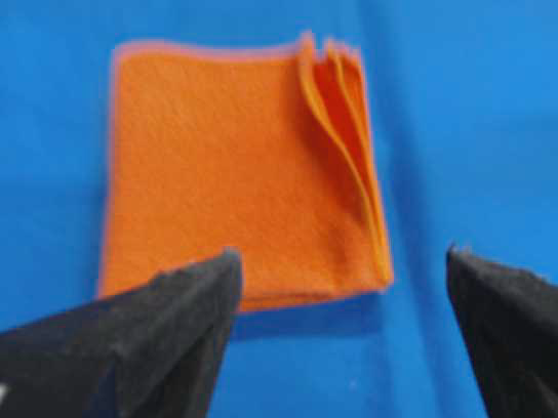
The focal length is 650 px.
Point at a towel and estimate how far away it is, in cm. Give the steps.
Position in the image: (240, 149)
Endpoints: (109, 180), (374, 167)
Size in the image = sqrt((374 - 109)^2 + (180 - 167)^2) = 265 px
Physical size ≈ 14.5 cm
Depth = focal length * physical size / size in the image = 650 * 14.5 / 265 = 35.6 cm
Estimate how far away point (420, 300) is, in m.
0.34
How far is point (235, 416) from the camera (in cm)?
31.8
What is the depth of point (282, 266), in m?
0.33
